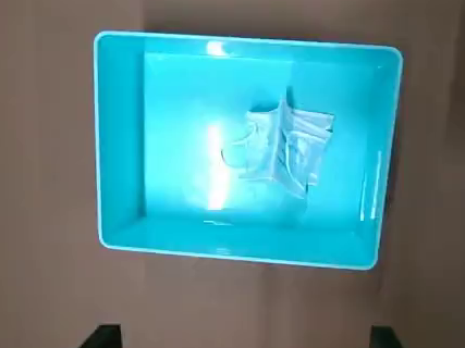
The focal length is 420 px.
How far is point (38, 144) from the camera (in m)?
0.573
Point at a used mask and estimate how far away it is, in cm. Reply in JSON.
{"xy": [280, 147], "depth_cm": 53.2}
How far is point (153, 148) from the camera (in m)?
0.564
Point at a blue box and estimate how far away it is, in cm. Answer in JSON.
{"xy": [246, 255], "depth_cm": 48.7}
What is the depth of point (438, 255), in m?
0.570
